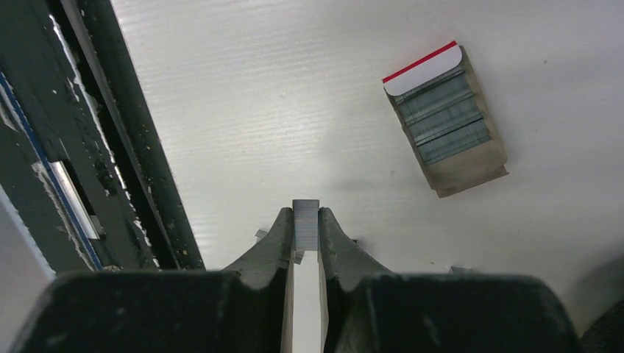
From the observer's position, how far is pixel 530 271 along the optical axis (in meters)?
0.199

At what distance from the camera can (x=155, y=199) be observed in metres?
0.245

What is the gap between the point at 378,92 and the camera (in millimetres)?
174

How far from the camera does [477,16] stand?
0.493ft

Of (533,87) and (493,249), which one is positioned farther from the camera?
(493,249)

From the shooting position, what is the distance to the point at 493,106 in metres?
0.166

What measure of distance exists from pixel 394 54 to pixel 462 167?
7.1 cm

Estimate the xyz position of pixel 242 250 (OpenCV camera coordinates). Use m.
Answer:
(-0.051, 0.055, 0.240)

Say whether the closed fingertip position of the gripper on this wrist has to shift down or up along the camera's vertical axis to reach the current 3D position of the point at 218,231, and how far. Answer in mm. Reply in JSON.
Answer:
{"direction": "down", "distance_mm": 23}

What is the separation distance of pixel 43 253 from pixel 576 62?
1.329ft

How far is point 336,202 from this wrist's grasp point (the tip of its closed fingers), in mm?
60

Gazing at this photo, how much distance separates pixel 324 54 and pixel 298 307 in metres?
0.189

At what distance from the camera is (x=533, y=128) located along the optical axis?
0.165 meters

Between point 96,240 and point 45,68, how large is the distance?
0.138 m

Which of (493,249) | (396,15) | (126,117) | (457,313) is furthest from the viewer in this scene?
(126,117)

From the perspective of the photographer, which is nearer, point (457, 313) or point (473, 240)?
point (457, 313)

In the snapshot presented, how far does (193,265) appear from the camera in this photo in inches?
10.58

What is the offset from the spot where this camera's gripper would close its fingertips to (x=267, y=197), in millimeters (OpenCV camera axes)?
(-28, -3, 66)

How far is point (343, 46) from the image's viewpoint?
0.168 meters

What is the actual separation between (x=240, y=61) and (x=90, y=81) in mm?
109

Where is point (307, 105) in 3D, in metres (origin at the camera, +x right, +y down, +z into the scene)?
(-0.002, -0.042, 0.184)

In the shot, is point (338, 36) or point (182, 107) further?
point (182, 107)

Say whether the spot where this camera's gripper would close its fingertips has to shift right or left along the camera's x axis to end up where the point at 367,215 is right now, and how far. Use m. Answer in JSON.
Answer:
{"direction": "right", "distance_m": 0.038}

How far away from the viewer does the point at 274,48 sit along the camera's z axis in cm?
17.5

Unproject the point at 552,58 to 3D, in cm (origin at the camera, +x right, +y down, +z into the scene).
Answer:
(11.6, -5.7, 15.1)

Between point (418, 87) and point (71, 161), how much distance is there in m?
0.247

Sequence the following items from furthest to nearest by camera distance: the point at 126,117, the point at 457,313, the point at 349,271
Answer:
1. the point at 126,117
2. the point at 349,271
3. the point at 457,313
